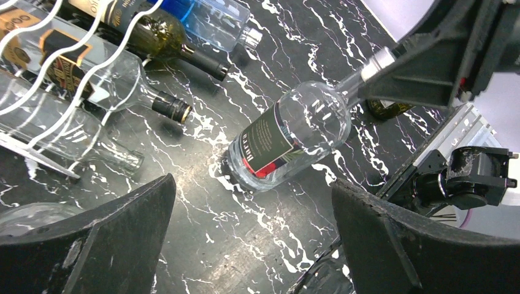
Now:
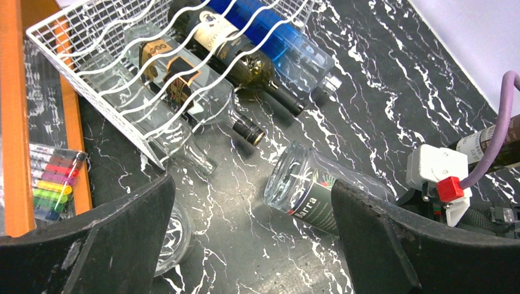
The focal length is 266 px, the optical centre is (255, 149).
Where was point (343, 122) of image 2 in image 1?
[268, 81]
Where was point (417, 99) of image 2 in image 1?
[336, 48]
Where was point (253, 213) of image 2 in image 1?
[187, 198]
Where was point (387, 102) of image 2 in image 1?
[309, 54]
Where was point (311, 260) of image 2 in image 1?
[259, 232]
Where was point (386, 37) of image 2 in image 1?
out of view
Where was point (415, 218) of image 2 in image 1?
on the gripper
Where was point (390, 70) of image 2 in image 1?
[307, 20]
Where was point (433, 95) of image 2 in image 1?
[350, 42]
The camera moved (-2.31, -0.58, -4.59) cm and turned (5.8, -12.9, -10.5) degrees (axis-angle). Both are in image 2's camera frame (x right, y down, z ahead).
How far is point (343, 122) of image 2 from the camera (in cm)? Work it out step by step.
Same point in image 1: (268, 81)
Lens distortion: small
Without the rotation = (268, 81) rotated by (-5.8, 12.9, 10.5) degrees = (339, 116)
Shift in y = 116 − 122 = -6 px, too small to triangulate
Depth ≈ 51.3 cm
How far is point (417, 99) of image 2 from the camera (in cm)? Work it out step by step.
Same point in image 1: (336, 48)
Lens distortion: small
Without the rotation = (336, 48) rotated by (-5.8, 12.9, 10.5) degrees = (420, 92)
Shift in y = 92 − 99 = -7 px, too small to triangulate
Depth ≈ 56.0 cm
